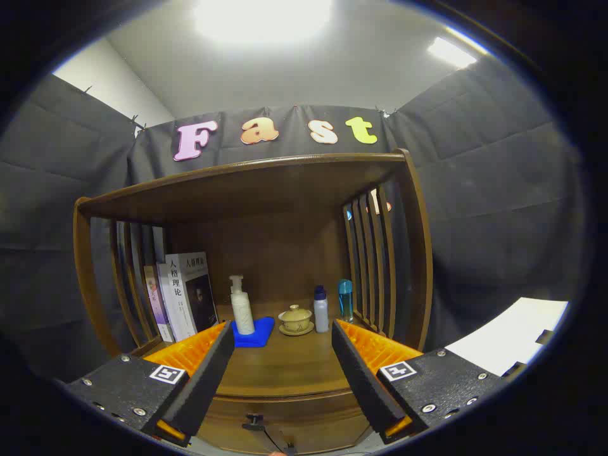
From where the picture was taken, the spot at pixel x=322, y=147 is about 127 centimetres away.
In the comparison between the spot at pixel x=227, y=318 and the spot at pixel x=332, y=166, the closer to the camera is the spot at pixel x=332, y=166.
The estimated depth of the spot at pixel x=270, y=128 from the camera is 123 centimetres.
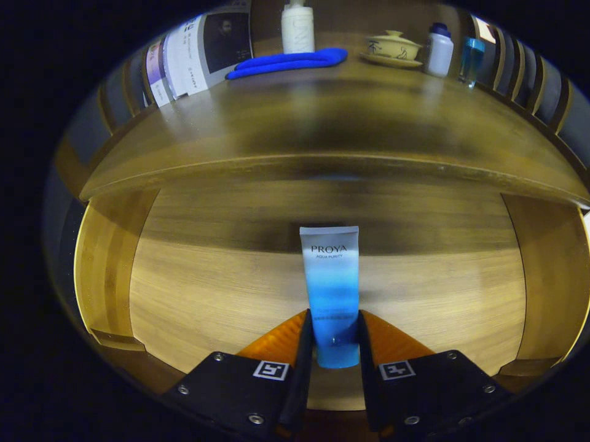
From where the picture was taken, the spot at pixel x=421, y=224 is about 17 centimetres away.
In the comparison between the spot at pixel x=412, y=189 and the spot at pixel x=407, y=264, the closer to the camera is the spot at pixel x=407, y=264.
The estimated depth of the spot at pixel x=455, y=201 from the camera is 18 centimetres.
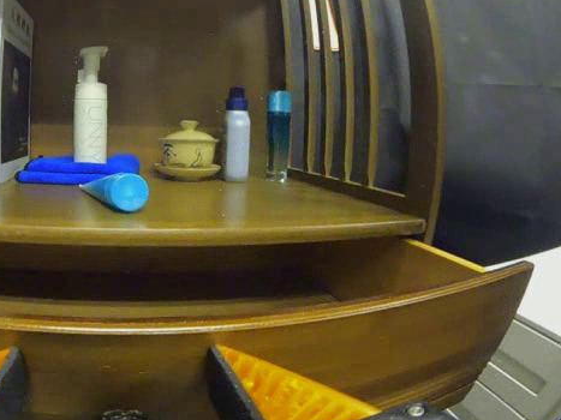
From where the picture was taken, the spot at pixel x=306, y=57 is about 52 centimetres away.
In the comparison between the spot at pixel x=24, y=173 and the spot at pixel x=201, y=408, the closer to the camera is the spot at pixel x=201, y=408.
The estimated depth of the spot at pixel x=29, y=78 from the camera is 44 centimetres.
